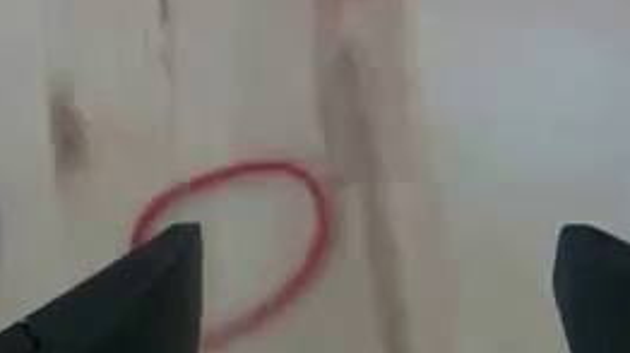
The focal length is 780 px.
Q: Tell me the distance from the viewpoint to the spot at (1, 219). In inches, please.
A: 7.3
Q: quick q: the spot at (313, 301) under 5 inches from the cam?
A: no
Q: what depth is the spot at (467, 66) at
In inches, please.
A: 6.7
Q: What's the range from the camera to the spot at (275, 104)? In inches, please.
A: 7.0
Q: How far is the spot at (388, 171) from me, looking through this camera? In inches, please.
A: 6.8
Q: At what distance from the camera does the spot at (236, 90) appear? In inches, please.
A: 7.0
